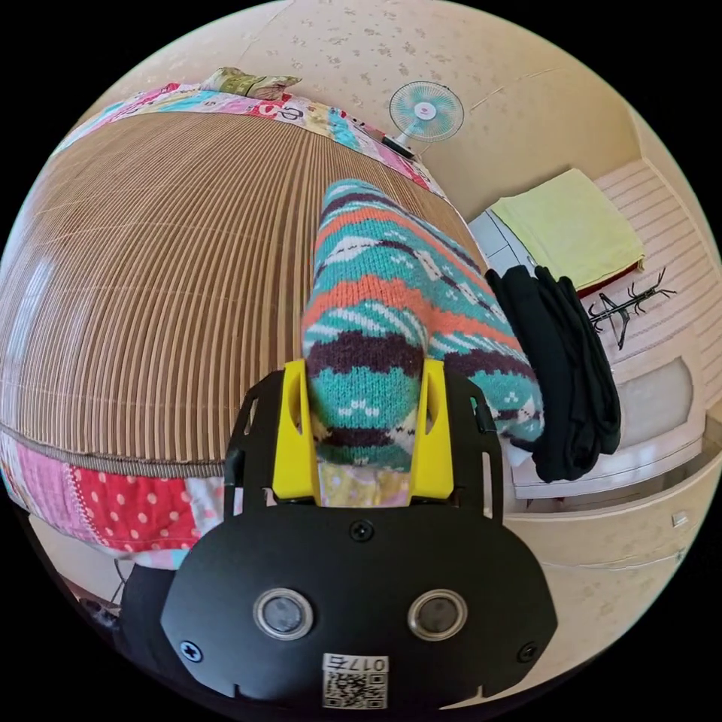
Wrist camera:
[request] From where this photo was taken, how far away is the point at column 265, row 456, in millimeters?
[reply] 69
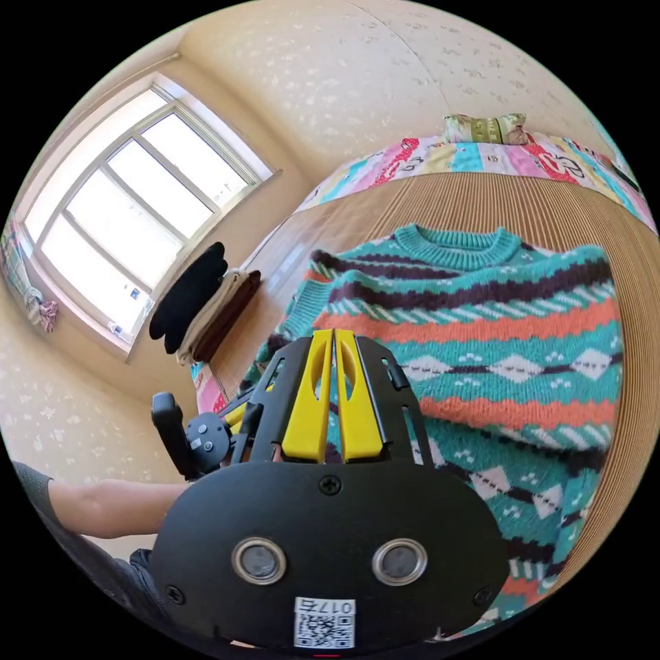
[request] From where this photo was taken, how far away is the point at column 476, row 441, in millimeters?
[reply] 136
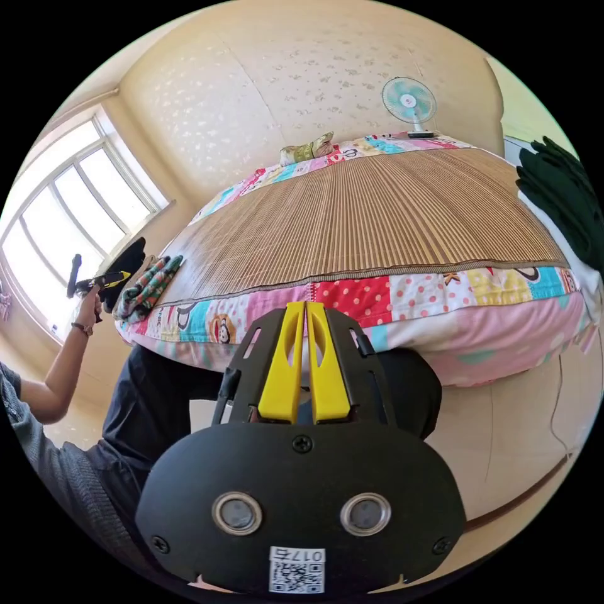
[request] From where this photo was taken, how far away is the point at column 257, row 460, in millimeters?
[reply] 39
